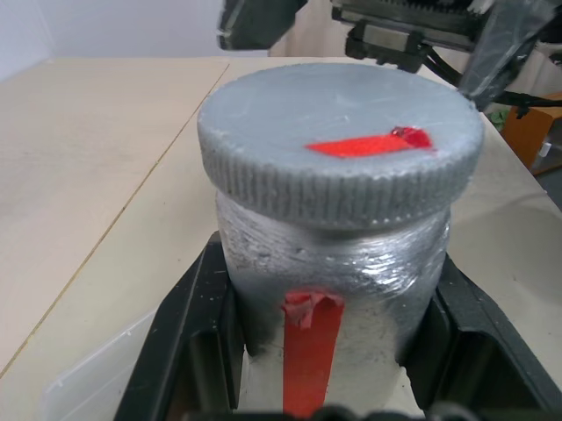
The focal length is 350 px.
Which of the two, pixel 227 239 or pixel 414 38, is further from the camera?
pixel 414 38

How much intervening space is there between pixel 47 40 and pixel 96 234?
663mm

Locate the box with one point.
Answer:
[97, 382]

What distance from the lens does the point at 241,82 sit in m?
0.07

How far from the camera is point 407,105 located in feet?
0.20

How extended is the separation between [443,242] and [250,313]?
38 millimetres

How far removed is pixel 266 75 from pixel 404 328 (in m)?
0.06

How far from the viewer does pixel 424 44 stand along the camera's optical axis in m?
0.12

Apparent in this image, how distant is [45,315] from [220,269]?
0.789ft

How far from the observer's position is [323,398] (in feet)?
0.24

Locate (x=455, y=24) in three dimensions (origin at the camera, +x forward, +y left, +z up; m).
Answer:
(0.109, -0.055, 0.060)

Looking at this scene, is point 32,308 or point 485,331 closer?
point 485,331

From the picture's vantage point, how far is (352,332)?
2.40 inches

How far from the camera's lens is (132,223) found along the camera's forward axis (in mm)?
313

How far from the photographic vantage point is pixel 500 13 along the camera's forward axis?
0.258 feet

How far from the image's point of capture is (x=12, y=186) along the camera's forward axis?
1.195ft

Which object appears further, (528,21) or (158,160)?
(158,160)

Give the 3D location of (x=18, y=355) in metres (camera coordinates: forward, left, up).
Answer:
(0.219, 0.168, -0.093)
